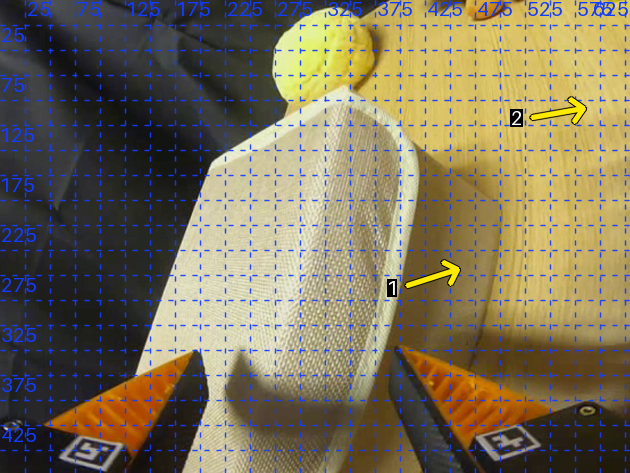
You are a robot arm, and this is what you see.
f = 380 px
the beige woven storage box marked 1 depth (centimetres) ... 21.9
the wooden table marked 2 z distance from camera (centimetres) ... 22.6
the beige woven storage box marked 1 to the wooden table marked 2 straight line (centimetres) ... 18.4
